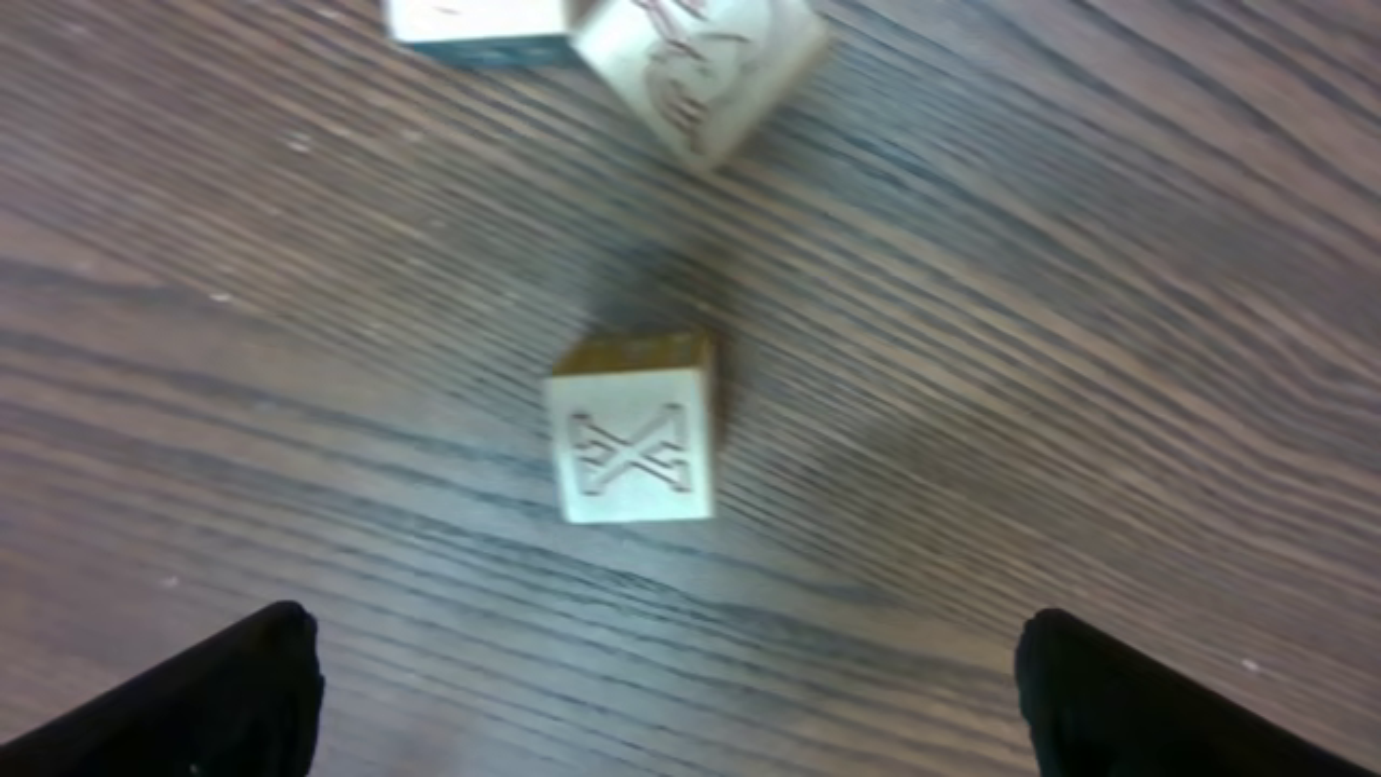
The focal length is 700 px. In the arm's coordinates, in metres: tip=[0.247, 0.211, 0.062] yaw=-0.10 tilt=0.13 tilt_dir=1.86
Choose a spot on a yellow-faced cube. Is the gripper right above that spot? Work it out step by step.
Yellow-faced cube: pixel (631, 385)
Spot straight below the gripper: (695, 501)
Offset right in the image ≈ -0.012 m
Offset up in the image ≈ 0.023 m
Image right, in the arm's axes = (cos(yaw), sin(yaw)) = (cos(-0.10), sin(-0.10)) = (0.995, -0.100)
Image up, in the arm's axes = (-sin(yaw), cos(yaw)) = (0.100, 0.995)
Move = offset right × image right + offset up × image up = -0.012 × (0.995, -0.100) + 0.023 × (0.100, 0.995) = (-0.010, 0.024) m
Target = tip + move = (0.247, 0.211) + (-0.010, 0.024) = (0.237, 0.235) m
Length of the move = √((-0.010)² + 0.024²) = 0.026 m
Lined up (within 0.02 m)? 0.026 ≥ 0.02, so no
